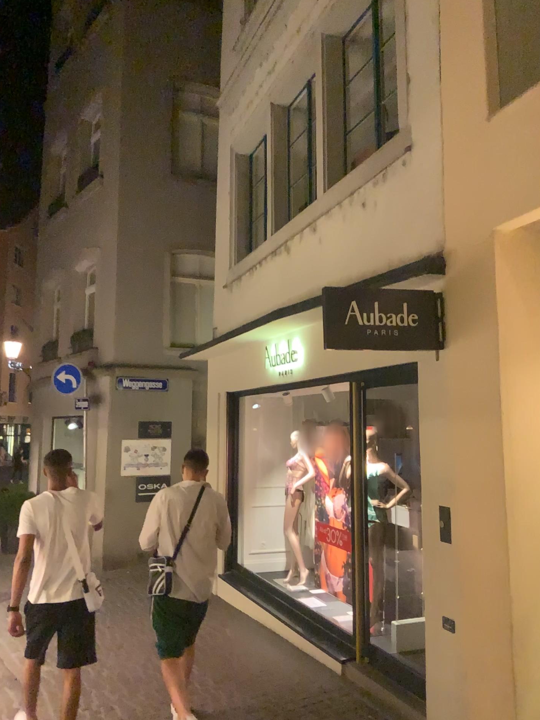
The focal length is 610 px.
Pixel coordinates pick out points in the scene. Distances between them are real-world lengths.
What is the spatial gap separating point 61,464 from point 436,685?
259 centimetres

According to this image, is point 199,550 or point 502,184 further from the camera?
point 199,550

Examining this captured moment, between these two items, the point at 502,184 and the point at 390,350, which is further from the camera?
the point at 390,350

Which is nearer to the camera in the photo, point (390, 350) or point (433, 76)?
point (390, 350)

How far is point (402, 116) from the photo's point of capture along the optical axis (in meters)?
4.16

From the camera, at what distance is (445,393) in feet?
12.0

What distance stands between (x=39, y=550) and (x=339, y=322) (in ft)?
7.43

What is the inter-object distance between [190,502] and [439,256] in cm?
220

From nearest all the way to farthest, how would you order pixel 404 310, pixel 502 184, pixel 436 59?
pixel 502 184, pixel 404 310, pixel 436 59

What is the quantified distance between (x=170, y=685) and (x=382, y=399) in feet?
8.46

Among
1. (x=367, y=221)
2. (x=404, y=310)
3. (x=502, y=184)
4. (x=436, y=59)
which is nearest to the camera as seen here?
(x=502, y=184)

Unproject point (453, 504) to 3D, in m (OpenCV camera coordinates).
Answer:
(1.06, 0.84, 3.53)

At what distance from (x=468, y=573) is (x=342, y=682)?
1.76 metres

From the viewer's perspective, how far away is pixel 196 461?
13.2 feet

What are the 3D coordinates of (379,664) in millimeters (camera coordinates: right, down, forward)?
(831, 2319, 4656)

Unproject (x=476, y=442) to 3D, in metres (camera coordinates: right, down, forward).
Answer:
(1.13, 0.45, 3.35)

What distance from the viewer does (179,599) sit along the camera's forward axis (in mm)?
3846

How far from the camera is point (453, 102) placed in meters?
3.57

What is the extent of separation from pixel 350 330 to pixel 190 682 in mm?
2897

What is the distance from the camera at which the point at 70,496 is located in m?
3.74

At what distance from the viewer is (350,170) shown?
4.76m

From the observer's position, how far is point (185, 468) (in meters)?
4.03

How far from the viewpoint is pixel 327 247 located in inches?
191
